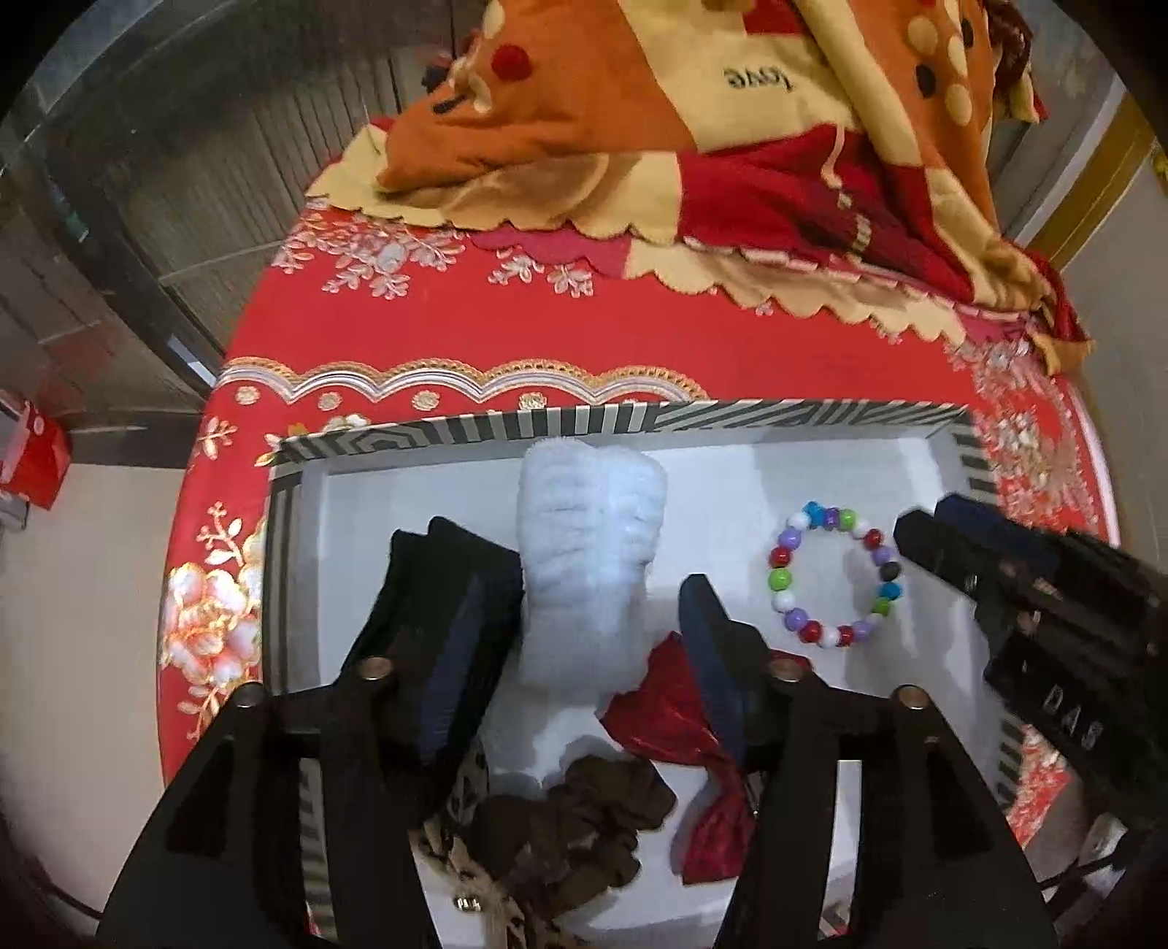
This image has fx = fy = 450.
estimated width of the white fluffy scrunchie at x=590, y=505	38 mm
the white fluffy scrunchie at x=590, y=505 length	82 mm
